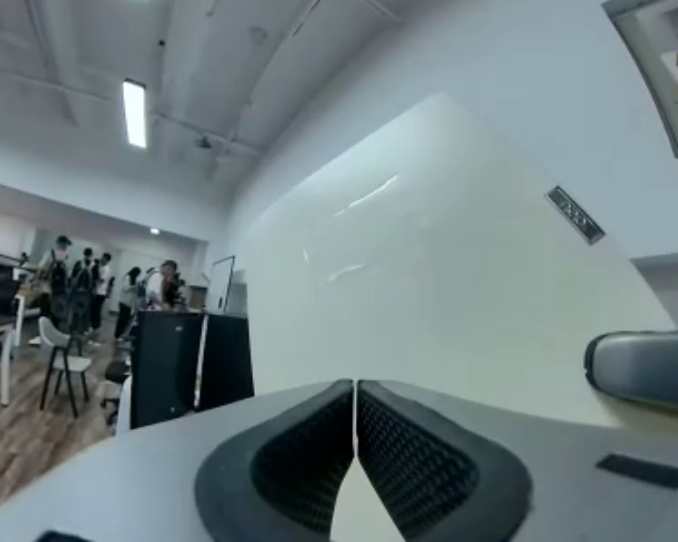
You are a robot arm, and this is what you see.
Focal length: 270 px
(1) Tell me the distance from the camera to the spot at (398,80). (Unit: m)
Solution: Somewhere near 1.2 metres.
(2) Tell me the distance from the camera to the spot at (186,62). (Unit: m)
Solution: Somewhere near 2.0 metres.
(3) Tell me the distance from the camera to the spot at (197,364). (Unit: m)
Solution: Somewhere near 1.2 metres.
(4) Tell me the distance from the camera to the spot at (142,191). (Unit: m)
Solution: Somewhere near 3.5 metres.
